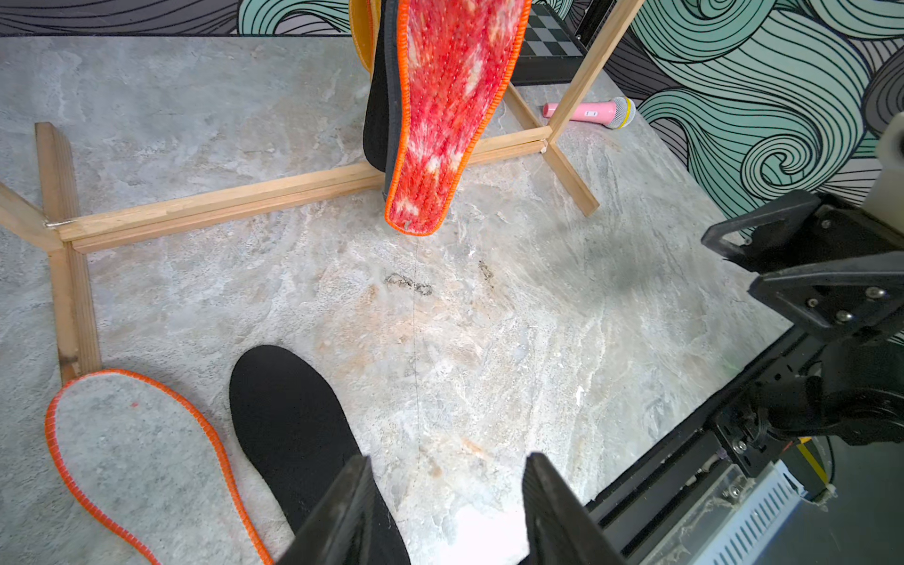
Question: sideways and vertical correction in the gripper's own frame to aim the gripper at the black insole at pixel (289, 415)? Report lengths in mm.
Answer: left 138 mm; down 132 mm

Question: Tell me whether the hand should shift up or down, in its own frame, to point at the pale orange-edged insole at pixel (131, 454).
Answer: down

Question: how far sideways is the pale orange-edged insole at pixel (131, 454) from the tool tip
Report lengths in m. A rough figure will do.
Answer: left 0.24 m

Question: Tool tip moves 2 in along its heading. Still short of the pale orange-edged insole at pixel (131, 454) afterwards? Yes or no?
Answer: yes

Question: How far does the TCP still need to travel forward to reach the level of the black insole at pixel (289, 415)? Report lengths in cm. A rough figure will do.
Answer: 14 cm

